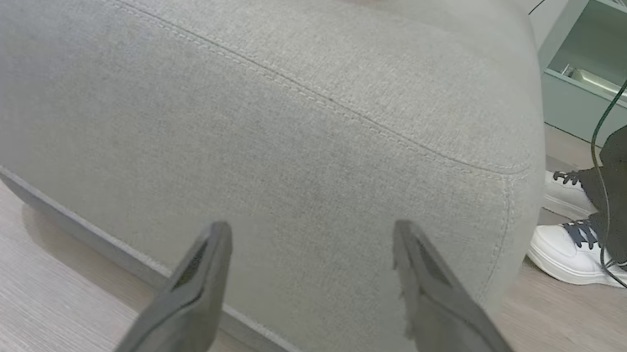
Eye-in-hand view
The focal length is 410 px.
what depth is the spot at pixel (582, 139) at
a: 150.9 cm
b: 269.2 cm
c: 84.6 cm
a

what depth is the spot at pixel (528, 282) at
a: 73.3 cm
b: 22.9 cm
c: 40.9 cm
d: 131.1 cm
a

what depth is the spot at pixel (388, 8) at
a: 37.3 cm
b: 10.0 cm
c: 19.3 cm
a

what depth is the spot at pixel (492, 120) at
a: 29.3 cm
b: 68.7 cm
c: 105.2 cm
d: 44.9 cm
a

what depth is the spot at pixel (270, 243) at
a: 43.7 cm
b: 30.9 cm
b

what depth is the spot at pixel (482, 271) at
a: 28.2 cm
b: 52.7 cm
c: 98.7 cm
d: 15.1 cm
a

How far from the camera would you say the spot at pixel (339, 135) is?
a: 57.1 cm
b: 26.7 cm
b

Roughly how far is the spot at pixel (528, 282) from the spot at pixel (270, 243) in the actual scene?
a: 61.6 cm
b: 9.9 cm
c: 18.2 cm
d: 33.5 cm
a

